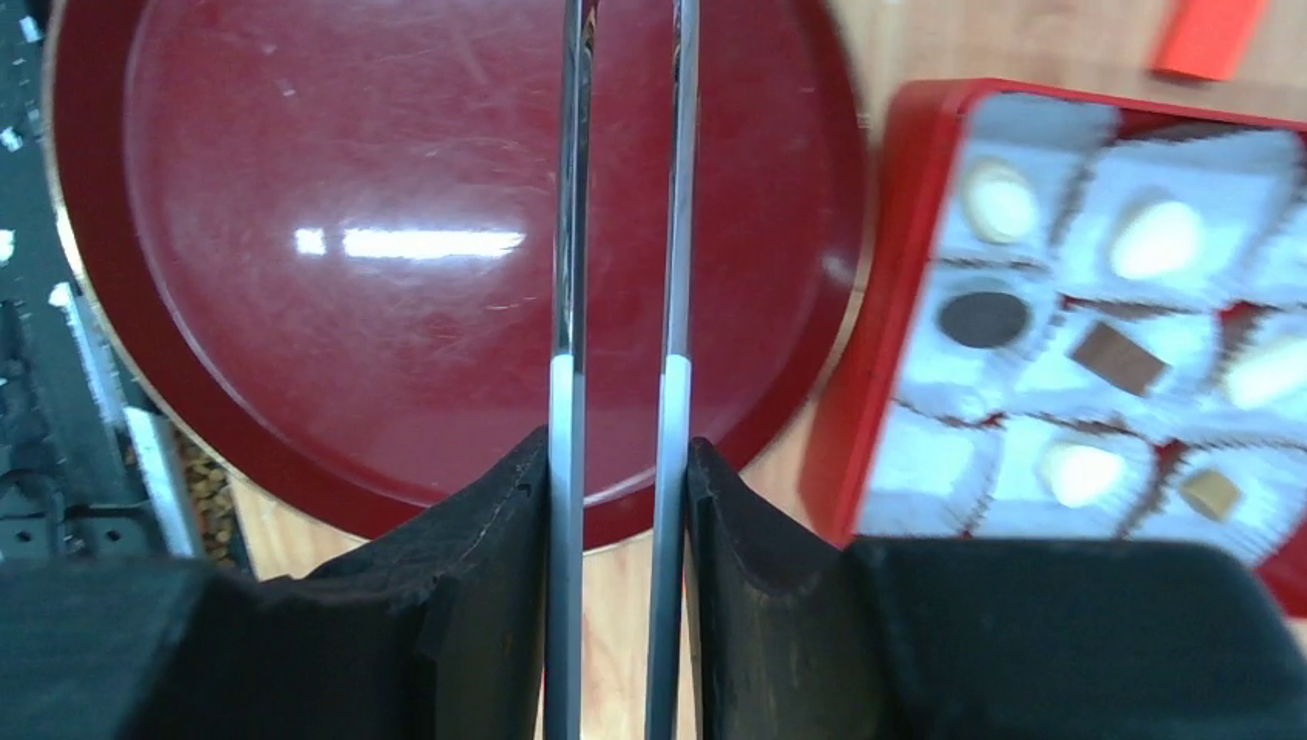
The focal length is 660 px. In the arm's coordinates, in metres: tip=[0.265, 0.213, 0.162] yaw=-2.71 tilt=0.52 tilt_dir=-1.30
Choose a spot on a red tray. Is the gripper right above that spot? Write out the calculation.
Red tray: at (933, 104)
Where the gripper would land: (606, 289)
Offset right in the image ~ 0.111 m
Offset up in the image ~ 0.072 m
Image right, in the arm's axes = (cos(yaw), sin(yaw)) = (cos(-2.71), sin(-2.71)) = (-0.908, -0.418)
Image up, in the arm's axes = (-sin(yaw), cos(yaw)) = (0.418, -0.908)
Move = offset right * image right + offset up * image up = 0.111 * (-0.908, -0.418) + 0.072 * (0.418, -0.908) = (-0.071, -0.112) m
Target = tip + move = (0.265, 0.213) + (-0.071, -0.112) = (0.194, 0.101) m
Distance to move = sqrt((-0.071)**2 + (-0.112)**2) = 0.133 m
Lined up (within 0.02 m)? 0.133 >= 0.02, so no
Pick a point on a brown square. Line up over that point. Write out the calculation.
Brown square: at (1113, 358)
Where the gripper would land: (606, 289)
Offset right in the image ~ 0.224 m
Offset up in the image ~ -0.034 m
Image right, in the arm's axes = (cos(yaw), sin(yaw)) = (cos(-2.71), sin(-2.71)) = (-0.908, -0.418)
Image up, in the arm's axes = (-sin(yaw), cos(yaw)) = (0.418, -0.908)
Move = offset right * image right + offset up * image up = 0.224 * (-0.908, -0.418) + (-0.034) * (0.418, -0.908) = (-0.218, -0.063) m
Target = tip + move = (0.265, 0.213) + (-0.218, -0.063) = (0.047, 0.150) m
Distance to move = sqrt((-0.218)**2 + (-0.063)**2) = 0.227 m
Lined up to begin with (within 0.02 m)? 0.227 >= 0.02, so no
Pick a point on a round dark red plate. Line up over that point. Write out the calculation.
Round dark red plate: at (305, 142)
Where the gripper would land: (606, 289)
Offset right in the image ~ -0.113 m
Offset up in the image ~ 0.062 m
Image right, in the arm's axes = (cos(yaw), sin(yaw)) = (cos(-2.71), sin(-2.71)) = (-0.908, -0.418)
Image up, in the arm's axes = (-sin(yaw), cos(yaw)) = (0.418, -0.908)
Move = offset right * image right + offset up * image up = -0.113 * (-0.908, -0.418) + 0.062 * (0.418, -0.908) = (0.129, -0.009) m
Target = tip + move = (0.265, 0.213) + (0.129, -0.009) = (0.394, 0.204) m
Distance to move = sqrt(0.129**2 + (-0.009)**2) = 0.129 m
Lined up to begin with (within 0.02 m)? 0.129 >= 0.02, so no
